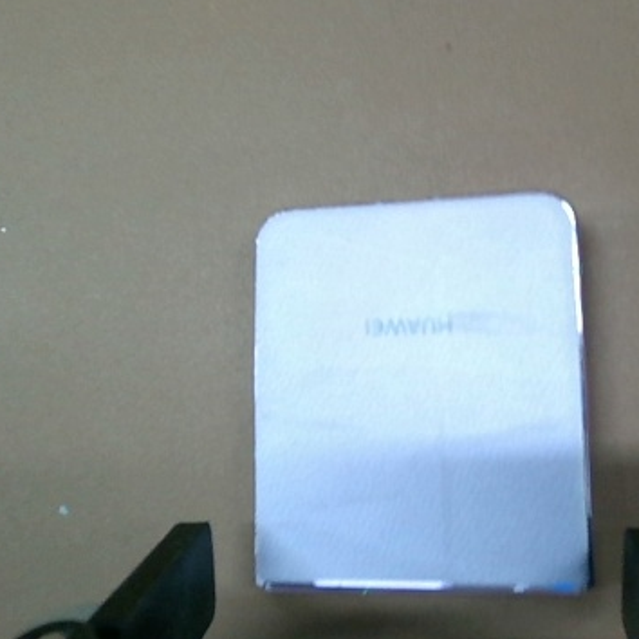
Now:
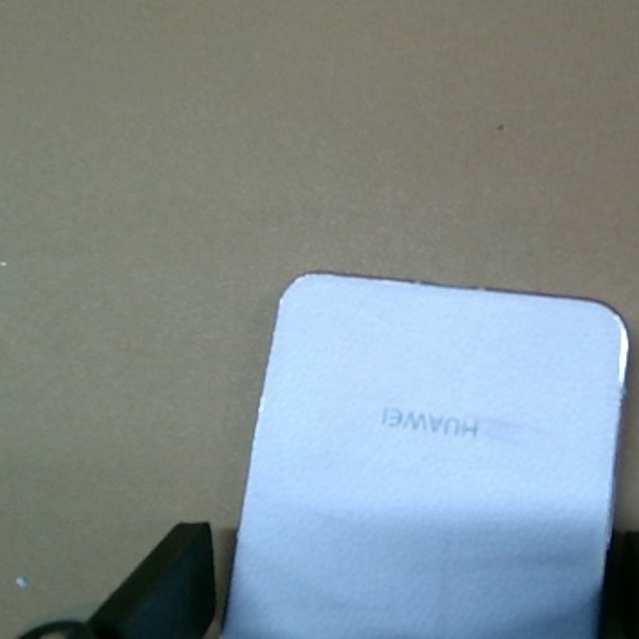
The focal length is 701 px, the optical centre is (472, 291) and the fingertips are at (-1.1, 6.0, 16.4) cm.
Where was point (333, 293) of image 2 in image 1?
[303, 225]
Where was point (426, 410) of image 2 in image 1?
[404, 315]
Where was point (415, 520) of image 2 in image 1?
[409, 414]
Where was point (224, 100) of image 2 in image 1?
[186, 51]
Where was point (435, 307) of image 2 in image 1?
[398, 222]
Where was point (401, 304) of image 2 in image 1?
[366, 224]
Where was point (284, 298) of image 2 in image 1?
[259, 238]
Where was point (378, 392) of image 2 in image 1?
[358, 307]
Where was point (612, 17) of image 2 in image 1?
out of view
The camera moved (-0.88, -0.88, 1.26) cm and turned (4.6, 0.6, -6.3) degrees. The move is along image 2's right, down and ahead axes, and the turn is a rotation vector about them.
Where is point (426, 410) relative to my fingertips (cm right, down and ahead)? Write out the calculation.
Match in image 1: (404, 315)
Lens distortion: small
With the camera's turn undone = (404, 315) rotated by (-4.6, -0.6, 6.3) degrees = (391, 363)
Shift in y = 363 - 410 = -47 px
Pixels from centre = 363 - 291 = 72 px
Depth = (focal length × move down - pixels from centre × move ahead) / shift = (701 × (-0.88) - 72 × 1.26) / (-47) = (-616.88 - 90.72) / (-47) = -707.6 / (-47) = 15.1 cm
Right of the camera = (x - centre x) × depth / focal length = (426 - 472) × 15.1 / 701 = -1.0 cm
Down from the camera = (y - centre y) × depth / focal length = (410 - 291) × 15.1 / 701 = 2.6 cm
Offset = (right, down, depth) - fingertips = (-1.0, 2.6, 15.1) - (-1.1, 6.0, 16.4) = (0.1, -3.4, -1.3) cm
Between the fingers? no
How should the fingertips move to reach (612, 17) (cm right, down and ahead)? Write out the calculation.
Match in image 1: out of view, so can't triangulate
Estimated depth ≈ 17.9 cm
Right of the camera = (x - centre x) × depth / focal length = (612 - 472) × 17.9 / 701 = 3.6 cm
Down from the camera = (y - centre y) × depth / focal length = (17 - 291) × 17.9 / 701 = -7.0 cm
Offset = (right, down, depth) - fingertips = (3.6, -7.0, 17.9) - (-1.1, 6.0, 16.4) = (4.7, -13.0, 1.5) cm
Between the fingers? no
